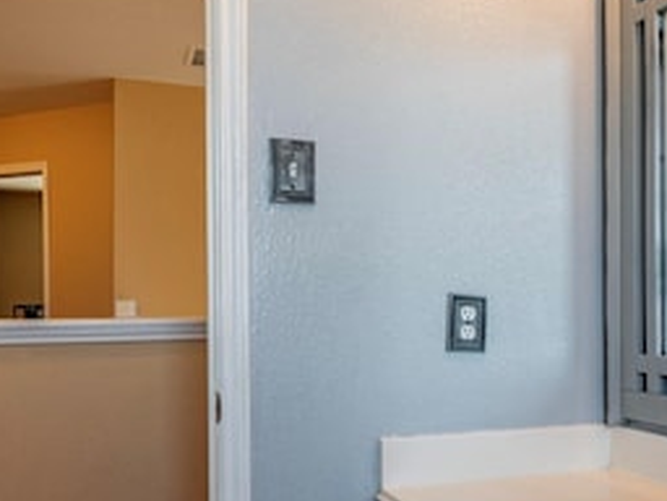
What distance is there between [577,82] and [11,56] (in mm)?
3380

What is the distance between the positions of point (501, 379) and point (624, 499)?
36 cm

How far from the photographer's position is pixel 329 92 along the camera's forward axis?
1644 mm

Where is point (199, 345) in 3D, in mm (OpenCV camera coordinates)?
(-415, 313, 2837)

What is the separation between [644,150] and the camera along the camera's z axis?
1619 mm

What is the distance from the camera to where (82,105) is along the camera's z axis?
5352 mm

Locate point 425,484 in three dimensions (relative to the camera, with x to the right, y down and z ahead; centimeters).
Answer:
(18, 45, 161)

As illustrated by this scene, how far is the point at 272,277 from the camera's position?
1.60 metres

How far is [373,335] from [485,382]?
0.83 ft

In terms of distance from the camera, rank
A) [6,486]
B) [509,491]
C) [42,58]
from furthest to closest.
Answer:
[42,58] → [6,486] → [509,491]

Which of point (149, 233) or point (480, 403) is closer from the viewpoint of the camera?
point (480, 403)

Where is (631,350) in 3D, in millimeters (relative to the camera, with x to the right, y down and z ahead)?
(598, 200, 1615)

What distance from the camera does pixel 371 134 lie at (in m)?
1.65

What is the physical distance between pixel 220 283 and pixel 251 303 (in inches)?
2.6

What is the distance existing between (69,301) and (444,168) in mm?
4057

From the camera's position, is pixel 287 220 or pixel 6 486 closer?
pixel 287 220

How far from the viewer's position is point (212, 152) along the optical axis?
1.62m

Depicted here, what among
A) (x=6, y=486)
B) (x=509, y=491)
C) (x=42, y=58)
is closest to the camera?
(x=509, y=491)

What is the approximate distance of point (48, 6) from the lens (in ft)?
12.0

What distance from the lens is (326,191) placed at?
1.62 meters

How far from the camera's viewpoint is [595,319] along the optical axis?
67.7 inches

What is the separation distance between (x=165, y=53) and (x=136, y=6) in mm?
701

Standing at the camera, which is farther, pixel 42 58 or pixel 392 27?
pixel 42 58
